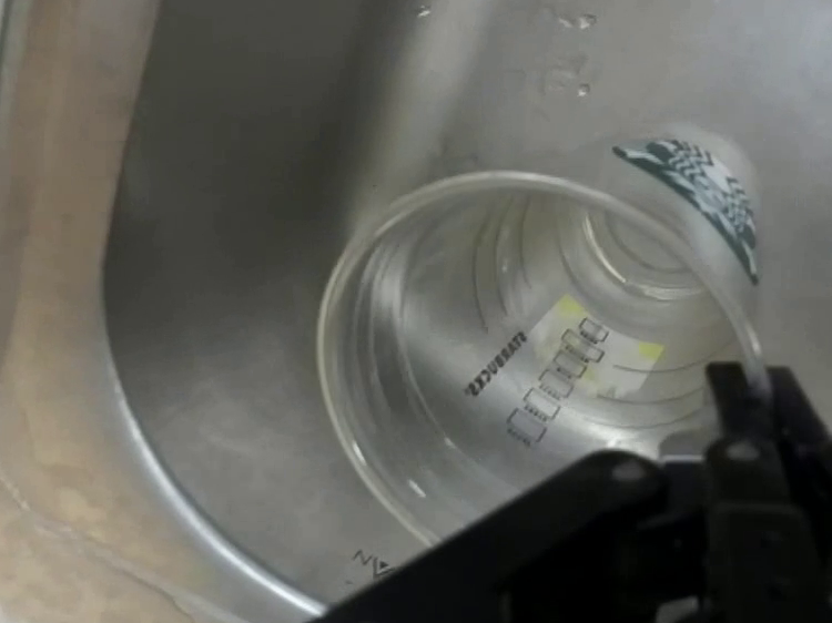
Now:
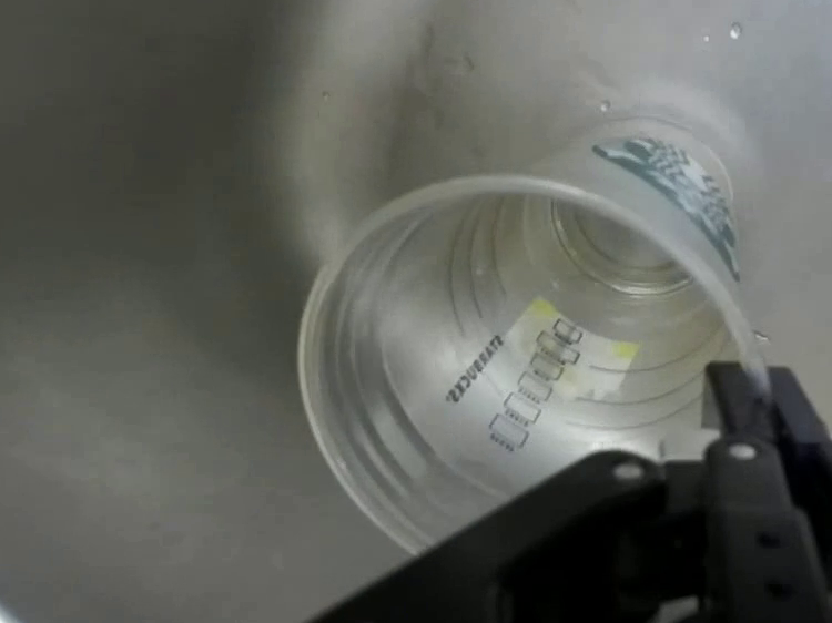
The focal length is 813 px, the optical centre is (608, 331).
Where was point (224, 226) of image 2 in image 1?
[312, 284]
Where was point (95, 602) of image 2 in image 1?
[269, 531]
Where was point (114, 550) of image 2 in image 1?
[274, 500]
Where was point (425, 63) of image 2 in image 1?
[444, 159]
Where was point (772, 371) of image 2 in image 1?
on the gripper
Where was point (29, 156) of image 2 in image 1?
[211, 247]
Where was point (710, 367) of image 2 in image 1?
on the gripper
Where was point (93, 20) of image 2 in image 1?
[247, 158]
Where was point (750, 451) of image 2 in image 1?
on the gripper
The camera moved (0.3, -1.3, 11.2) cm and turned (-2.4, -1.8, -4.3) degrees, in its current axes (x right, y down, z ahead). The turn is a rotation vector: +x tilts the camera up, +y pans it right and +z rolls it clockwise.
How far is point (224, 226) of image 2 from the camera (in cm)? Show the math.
In image 1: (312, 284)
Lens distortion: small
With the camera's turn undone = (312, 284) rotated by (2.4, 1.8, 4.3) degrees = (345, 229)
Parallax in x = 345 - 224 = 121 px
Pixels from centre = 345 - 608 = -263 px
Depth = (focal length * move right - pixels from centre * move ahead) / parallax = (813 * 0.3 - (-263) * 11.2) / 121 = (243.9 - (-2945.6)) / 121 = 3189.5 / 121 = 26.4 cm
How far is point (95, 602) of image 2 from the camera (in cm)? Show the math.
In image 1: (269, 531)
Lens distortion: small
With the camera's turn undone = (269, 531) rotated by (2.4, 1.8, 4.3) degrees = (289, 469)
Parallax in x = 289 - 95 = 194 px
Pixels from centre = 289 - 608 = -319 px
Depth = (focal length * move right - pixels from centre * move ahead) / parallax = (813 * 0.3 - (-319) * 11.2) / 194 = (243.9 - (-3572.8)) / 194 = 3816.7 / 194 = 19.7 cm
